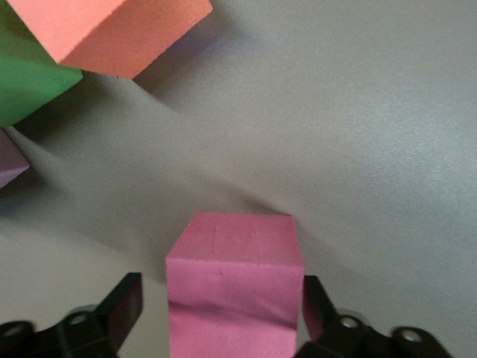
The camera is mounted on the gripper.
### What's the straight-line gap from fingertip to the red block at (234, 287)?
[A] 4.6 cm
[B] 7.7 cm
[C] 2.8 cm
[A]

